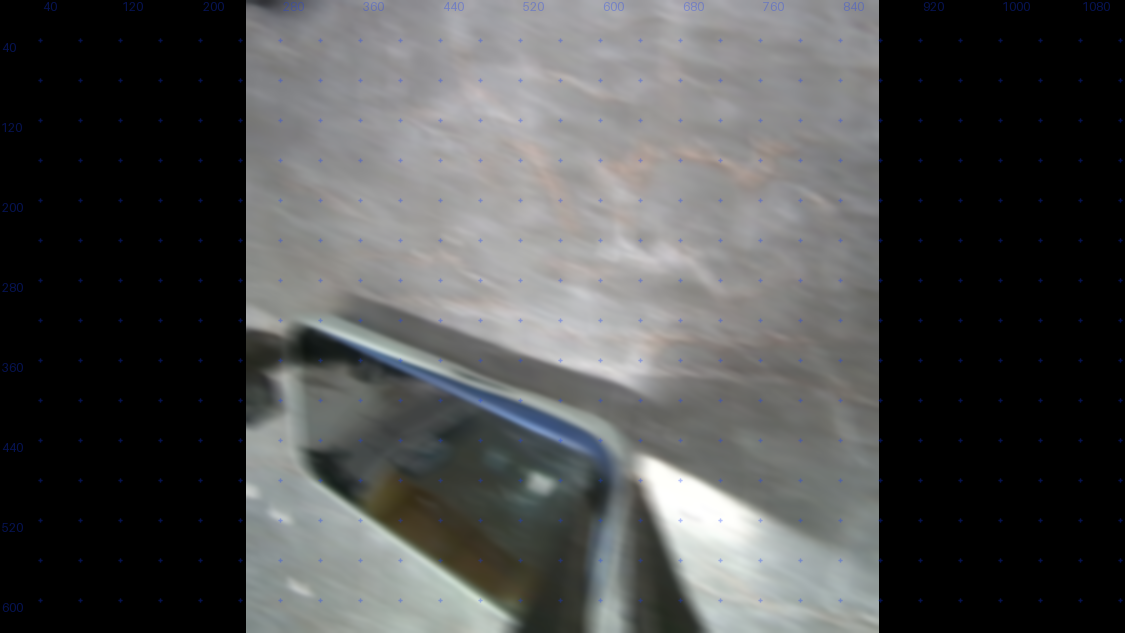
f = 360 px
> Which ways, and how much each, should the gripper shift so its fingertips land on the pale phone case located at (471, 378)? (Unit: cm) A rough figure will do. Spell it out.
Left: five centimetres, then up: one centimetre, then forward: four centimetres
